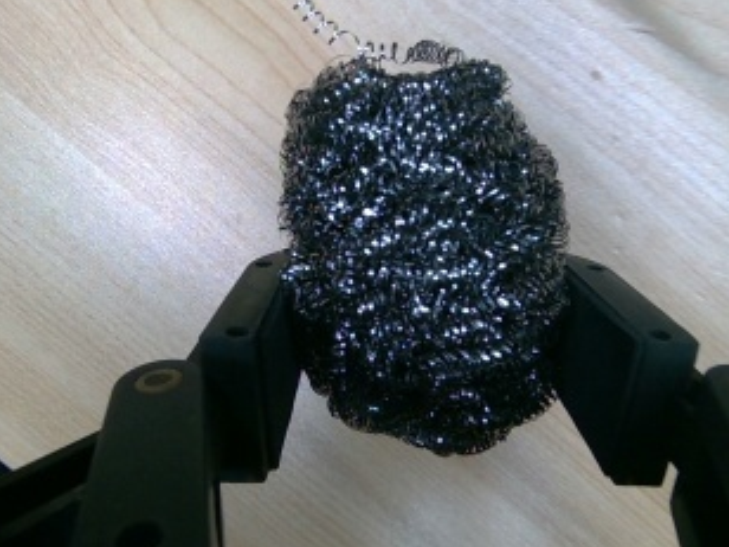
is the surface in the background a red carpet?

No, it's a light wood-grain surface.

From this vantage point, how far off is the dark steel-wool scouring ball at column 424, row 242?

~2.7 inches

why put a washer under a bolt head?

It spreads the clamping load and protects the surface underneath.

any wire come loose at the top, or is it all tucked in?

A curly strand of wire has come loose and sticks out at the top.

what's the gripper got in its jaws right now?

It's holding a shiny, dark metal scouring pad.

